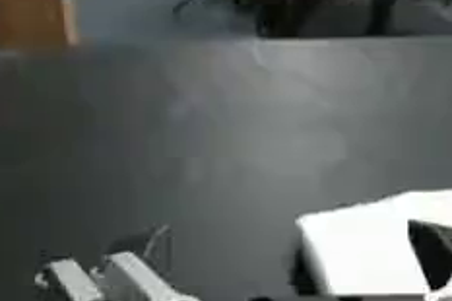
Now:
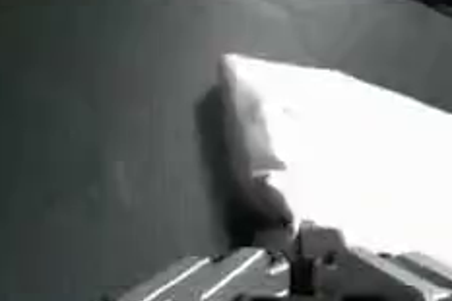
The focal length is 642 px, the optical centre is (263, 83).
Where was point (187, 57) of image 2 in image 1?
[251, 238]
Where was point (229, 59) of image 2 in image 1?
[295, 232]
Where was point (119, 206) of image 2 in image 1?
out of view
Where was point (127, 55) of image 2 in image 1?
[195, 268]
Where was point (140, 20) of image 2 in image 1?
[191, 214]
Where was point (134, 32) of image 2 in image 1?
[191, 233]
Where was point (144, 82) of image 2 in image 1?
[224, 295]
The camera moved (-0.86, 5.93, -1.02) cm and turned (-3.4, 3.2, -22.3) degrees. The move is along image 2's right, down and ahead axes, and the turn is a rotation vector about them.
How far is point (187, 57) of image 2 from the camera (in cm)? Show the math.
In image 1: (251, 238)
Lens distortion: small
With the camera's turn undone = (251, 238) rotated by (3.4, -3.2, 22.3) degrees = (166, 177)
Parallax in y = 177 − 57 = 120 px
Pixels from centre = 177 − 83 = 94 px
Depth = (focal length × move down − pixels from centre × move ahead) ÷ parallax = (642 × 5.93 − 94 × (-1.02)) ÷ 120 = (3807.06 − (-95.88)) ÷ 120 = 3902.94 ÷ 120 = 32.5 cm
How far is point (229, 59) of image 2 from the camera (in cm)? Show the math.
In image 1: (295, 232)
Lens distortion: small
With the camera's turn undone = (295, 232) rotated by (3.4, -3.2, 22.3) degrees = (209, 188)
Parallax in y = 188 − 59 = 129 px
Pixels from centre = 188 − 83 = 105 px
Depth = (focal length × move down − pixels from centre × move ahead) ÷ parallax = (642 × 5.93 − 105 × (-1.02)) ÷ 129 = (3807.06 − (-107.1)) ÷ 129 = 3914.16 ÷ 129 = 30.3 cm
